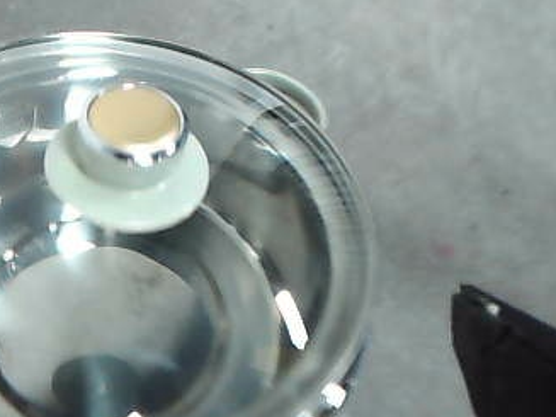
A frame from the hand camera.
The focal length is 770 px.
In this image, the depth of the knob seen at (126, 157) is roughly 11.9 inches.
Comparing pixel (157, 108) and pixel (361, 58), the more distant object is pixel (361, 58).
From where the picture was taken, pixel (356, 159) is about 23.9 inches away.
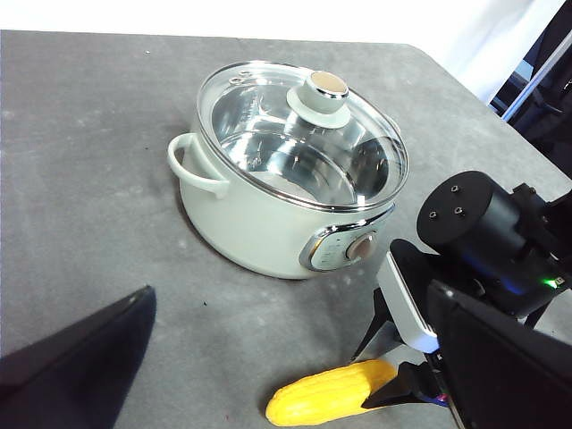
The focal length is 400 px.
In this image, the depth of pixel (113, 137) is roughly 20.9 inches.
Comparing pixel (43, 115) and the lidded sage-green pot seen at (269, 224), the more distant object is pixel (43, 115).
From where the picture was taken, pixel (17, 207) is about 16.6 inches away.
